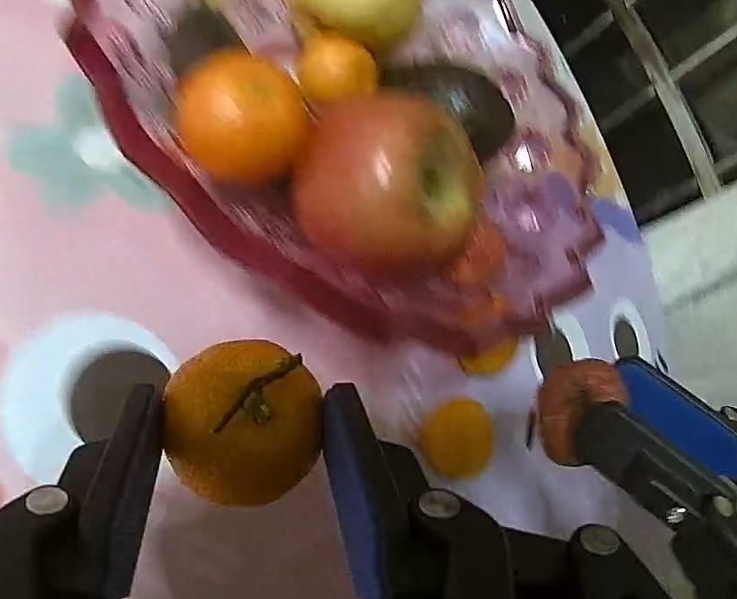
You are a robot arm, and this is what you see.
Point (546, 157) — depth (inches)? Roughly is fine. 11 inches
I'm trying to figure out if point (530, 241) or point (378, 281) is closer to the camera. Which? Point (378, 281)
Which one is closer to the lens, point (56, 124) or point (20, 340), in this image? Point (20, 340)
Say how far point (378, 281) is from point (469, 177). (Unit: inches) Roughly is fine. 2 inches
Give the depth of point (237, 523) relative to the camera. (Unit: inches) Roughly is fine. 7 inches
